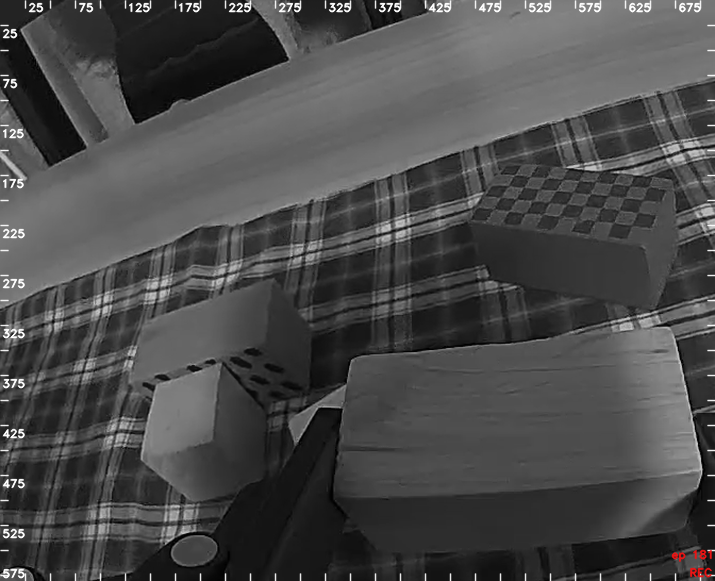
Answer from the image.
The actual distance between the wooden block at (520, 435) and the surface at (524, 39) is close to 28.0 centimeters.
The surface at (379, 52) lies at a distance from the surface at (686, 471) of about 34.0 centimeters.
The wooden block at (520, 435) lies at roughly 10.2 centimeters from the camera.
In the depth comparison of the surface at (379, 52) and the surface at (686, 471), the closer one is the surface at (686, 471).
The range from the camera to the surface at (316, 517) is 9.8 centimeters.
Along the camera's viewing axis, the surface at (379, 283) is 24.2 centimeters out.
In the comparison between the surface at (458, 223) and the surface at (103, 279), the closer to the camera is the surface at (458, 223).
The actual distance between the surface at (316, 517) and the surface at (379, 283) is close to 15.0 centimeters.
